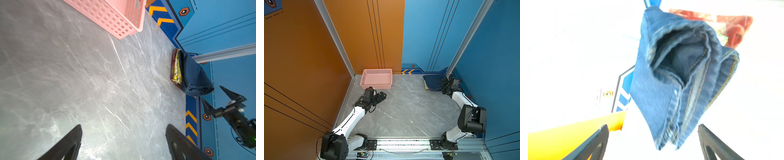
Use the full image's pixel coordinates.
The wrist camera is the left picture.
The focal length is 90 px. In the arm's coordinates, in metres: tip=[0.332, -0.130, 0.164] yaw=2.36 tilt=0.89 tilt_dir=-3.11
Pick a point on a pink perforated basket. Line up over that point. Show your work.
Pink perforated basket: at (105, 20)
Going straight down, the gripper lands at: (81, 109)
Gap right in the image ≈ 0.033 m
Gap up in the image ≈ 0.202 m
Image right, in the arm's axes = (cos(yaw), sin(yaw)) = (cos(2.36), sin(2.36)) = (-0.710, 0.704)
Image up, in the arm's axes = (-sin(yaw), cos(yaw)) = (-0.704, -0.710)
Move = gap right · image right + gap up · image up = 0.033 · (-0.710, 0.704) + 0.202 · (-0.704, -0.710) = (-0.166, -0.120) m
Goal = tip + move = (0.332, -0.130) + (-0.166, -0.120) = (0.166, -0.250) m
Length of the move = √((-0.166)² + (-0.120)²) = 0.205 m
Lined up already (within 0.02 m)? 0.205 ≥ 0.02, so no
